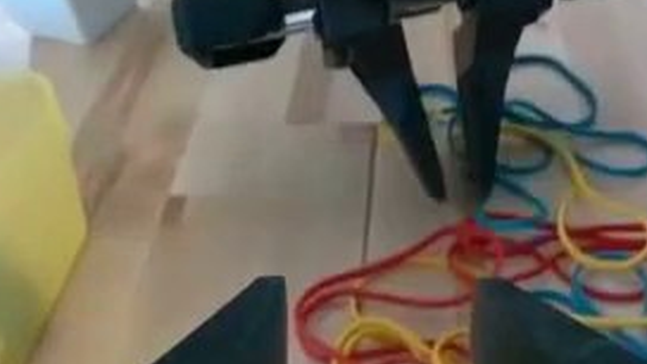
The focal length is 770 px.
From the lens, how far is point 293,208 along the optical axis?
313 mm

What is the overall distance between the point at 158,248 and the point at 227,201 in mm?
35

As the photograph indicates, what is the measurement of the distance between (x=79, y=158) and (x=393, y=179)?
0.484ft

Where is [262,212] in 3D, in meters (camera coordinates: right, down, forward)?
(-0.025, 0.012, 0.313)

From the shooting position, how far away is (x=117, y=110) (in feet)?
1.244

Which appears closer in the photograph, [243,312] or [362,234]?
[243,312]

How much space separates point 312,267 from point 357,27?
8.9 centimetres

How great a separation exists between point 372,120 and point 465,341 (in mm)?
127

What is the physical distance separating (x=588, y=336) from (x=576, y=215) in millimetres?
214

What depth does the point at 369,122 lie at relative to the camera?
0.346m

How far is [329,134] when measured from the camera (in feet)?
1.127

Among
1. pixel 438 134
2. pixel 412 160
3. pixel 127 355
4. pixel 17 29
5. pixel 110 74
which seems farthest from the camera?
pixel 17 29

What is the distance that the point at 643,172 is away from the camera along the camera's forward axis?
0.300m

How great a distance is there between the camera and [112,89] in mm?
394

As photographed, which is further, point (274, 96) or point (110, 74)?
point (110, 74)

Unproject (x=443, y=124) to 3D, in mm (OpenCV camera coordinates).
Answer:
(53, -25, 341)

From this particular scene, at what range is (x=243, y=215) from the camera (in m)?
0.313

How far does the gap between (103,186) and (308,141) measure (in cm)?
9.3

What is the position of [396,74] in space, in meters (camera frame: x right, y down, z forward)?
(0.026, -0.039, 0.285)

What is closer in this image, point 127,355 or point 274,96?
point 127,355

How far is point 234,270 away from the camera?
0.961ft

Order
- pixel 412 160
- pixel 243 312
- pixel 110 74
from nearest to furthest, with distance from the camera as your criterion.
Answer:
1. pixel 243 312
2. pixel 412 160
3. pixel 110 74

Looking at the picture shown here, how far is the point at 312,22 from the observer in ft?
0.947
